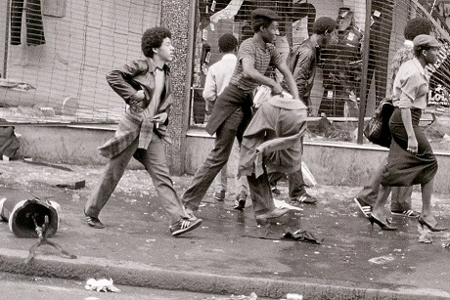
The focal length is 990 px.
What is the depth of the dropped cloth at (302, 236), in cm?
863.3
